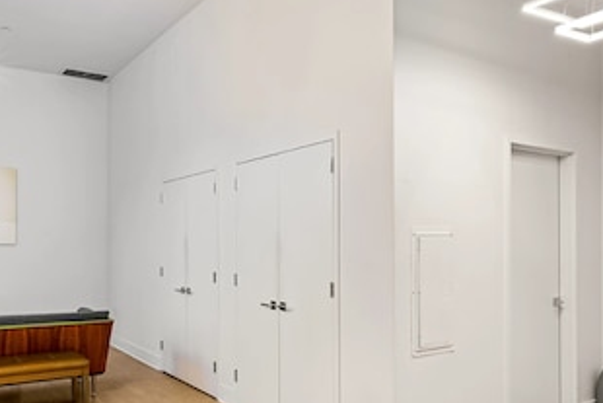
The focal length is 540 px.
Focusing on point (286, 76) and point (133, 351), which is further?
point (133, 351)

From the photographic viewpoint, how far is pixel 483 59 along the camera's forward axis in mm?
3893

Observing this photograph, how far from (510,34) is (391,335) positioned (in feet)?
7.64

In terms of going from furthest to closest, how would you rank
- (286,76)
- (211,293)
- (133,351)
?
(133,351), (211,293), (286,76)

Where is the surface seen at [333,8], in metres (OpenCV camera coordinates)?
(0.18, -1.23, 3.68)

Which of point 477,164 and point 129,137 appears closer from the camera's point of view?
point 477,164

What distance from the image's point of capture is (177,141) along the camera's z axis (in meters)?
5.43

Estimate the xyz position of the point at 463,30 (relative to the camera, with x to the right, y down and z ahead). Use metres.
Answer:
(1.01, -1.08, 3.77)

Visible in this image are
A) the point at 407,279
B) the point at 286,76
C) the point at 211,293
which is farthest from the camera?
the point at 211,293

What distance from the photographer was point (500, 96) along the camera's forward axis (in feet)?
13.1

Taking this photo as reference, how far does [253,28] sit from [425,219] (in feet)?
6.89

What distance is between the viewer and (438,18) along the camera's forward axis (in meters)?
3.59

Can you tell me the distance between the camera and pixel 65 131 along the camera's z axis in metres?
6.91

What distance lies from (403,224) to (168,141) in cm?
319

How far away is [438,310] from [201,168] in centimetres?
258

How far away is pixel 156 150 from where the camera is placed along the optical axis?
587cm

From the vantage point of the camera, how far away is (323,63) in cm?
373

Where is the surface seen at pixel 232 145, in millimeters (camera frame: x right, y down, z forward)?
(-604, -465, 4604)

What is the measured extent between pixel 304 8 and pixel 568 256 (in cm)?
277

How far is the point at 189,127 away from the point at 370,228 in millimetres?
2569

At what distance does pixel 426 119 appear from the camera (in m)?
3.46

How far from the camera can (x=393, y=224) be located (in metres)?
3.21

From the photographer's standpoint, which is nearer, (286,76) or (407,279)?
(407,279)
